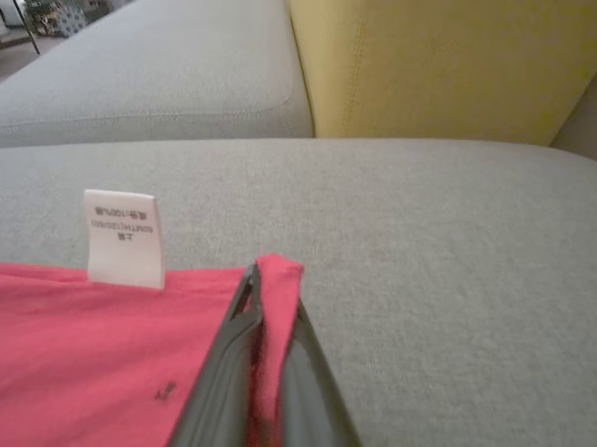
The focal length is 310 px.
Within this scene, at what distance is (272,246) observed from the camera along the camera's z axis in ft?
0.582

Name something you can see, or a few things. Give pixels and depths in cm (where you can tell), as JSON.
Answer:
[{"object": "yellow cushion", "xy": [454, 62], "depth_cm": 35.7}, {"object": "white label", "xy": [125, 238]}]

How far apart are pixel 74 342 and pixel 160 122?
1.250ft

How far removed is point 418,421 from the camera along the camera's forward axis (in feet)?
0.383

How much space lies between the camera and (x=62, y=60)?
0.510 m

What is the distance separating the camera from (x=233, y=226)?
0.189 meters

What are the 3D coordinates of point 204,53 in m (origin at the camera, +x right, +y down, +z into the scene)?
(-0.162, -0.294, 0.535)

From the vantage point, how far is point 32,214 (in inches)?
7.39

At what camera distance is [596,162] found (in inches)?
12.83

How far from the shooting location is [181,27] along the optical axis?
669 millimetres

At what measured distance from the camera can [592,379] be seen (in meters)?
0.136

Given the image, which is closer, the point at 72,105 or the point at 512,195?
the point at 512,195

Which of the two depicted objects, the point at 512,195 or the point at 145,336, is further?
the point at 512,195

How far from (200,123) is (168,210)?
0.274 m

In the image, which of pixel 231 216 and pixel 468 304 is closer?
pixel 468 304

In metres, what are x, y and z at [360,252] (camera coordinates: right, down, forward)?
(0.035, 0.017, 0.180)

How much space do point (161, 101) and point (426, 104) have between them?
0.348 m

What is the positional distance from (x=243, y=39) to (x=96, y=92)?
0.312 m
